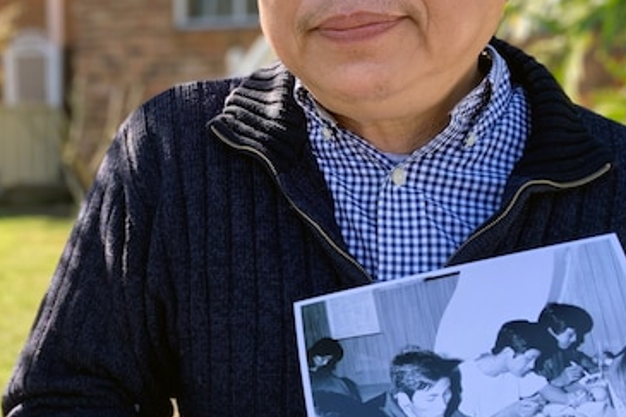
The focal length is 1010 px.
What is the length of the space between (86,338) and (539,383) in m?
0.54

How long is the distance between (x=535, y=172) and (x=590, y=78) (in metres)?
4.98

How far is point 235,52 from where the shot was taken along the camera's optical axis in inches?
359

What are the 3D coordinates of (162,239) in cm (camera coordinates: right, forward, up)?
(-19, 125, -4)

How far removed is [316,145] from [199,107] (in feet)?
0.56

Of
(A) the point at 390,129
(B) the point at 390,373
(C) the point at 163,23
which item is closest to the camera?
(B) the point at 390,373

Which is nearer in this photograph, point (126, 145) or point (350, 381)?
point (350, 381)

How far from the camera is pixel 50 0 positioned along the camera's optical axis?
44.2 ft

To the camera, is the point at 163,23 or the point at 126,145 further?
the point at 163,23

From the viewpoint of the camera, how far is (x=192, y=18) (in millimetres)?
10131

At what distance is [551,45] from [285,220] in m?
3.55

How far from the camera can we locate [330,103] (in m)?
1.22

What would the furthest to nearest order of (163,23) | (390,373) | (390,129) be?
1. (163,23)
2. (390,129)
3. (390,373)

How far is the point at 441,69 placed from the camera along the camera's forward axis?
1.19 meters

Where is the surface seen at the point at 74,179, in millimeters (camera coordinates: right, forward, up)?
(-2191, 9113, 268)

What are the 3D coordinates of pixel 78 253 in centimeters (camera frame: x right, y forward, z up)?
(-30, 128, -6)

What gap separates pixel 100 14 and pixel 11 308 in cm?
632

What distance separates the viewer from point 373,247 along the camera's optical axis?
128 cm

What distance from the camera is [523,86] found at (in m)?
1.40

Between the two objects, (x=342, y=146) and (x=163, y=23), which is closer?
(x=342, y=146)

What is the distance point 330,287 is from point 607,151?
14.8 inches

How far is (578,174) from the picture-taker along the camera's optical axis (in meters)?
1.22

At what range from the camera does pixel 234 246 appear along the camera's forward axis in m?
1.25
